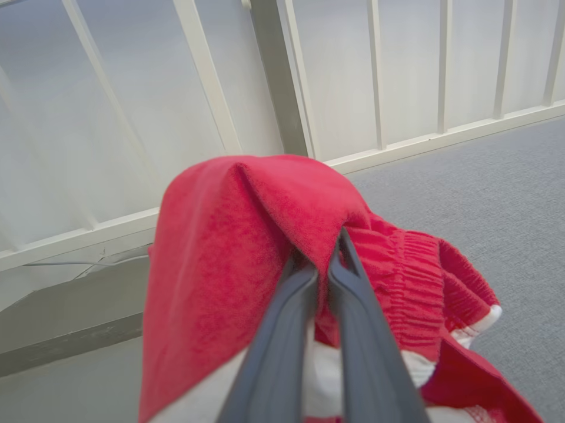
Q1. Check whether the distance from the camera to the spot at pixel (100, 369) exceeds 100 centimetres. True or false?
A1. false

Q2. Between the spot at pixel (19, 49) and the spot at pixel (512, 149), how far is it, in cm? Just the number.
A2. 110.4

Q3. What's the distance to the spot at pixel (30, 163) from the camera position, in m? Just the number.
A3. 0.856

